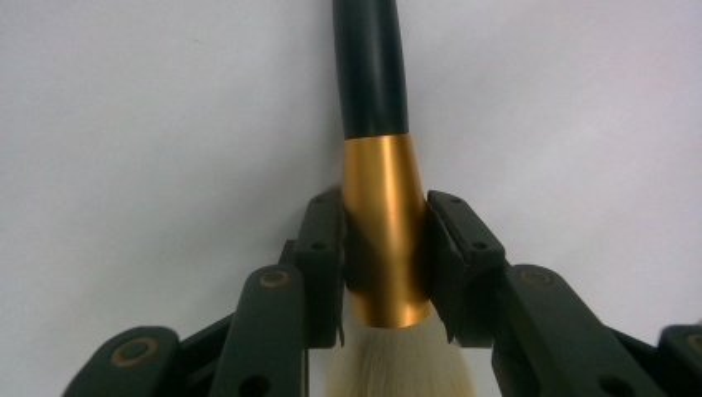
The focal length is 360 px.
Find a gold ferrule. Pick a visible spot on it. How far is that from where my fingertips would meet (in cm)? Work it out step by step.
Where the fingertips would meet: at (382, 222), depth ≈ 11.4 cm
Gold ferrule: at (381, 187), depth ≈ 8.1 cm
Ahead = object depth - fingertip depth = 8.1 - 11.4 = -3.3 cm
Right of the fingertips ≈ -0.3 cm
Down from the fingertips ≈ -1.0 cm
Total distance = √(ahead² + right² + down²) = √((-3.3)² + (-0.3)² + (-1.0)²) = 3.5 cm
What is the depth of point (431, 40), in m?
0.11
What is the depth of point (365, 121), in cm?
8.0
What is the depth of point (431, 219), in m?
0.09
